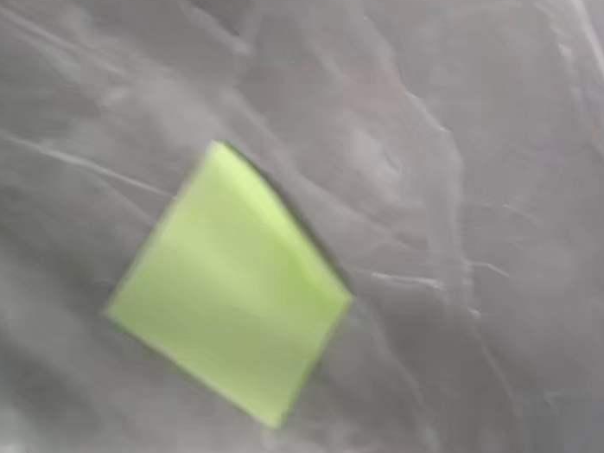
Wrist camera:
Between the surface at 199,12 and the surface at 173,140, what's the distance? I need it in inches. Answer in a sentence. distance from the surface at 199,12 to the surface at 173,140 is roughly 1.9 in
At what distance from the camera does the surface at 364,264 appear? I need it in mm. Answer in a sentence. In this image, the depth of the surface at 364,264 is roughly 234 mm.
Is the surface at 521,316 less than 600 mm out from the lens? yes
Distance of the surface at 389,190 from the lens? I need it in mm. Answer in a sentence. In this image, the depth of the surface at 389,190 is roughly 244 mm.
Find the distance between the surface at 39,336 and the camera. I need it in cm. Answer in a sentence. From the viewpoint of this photo, the surface at 39,336 is 19.8 cm away.
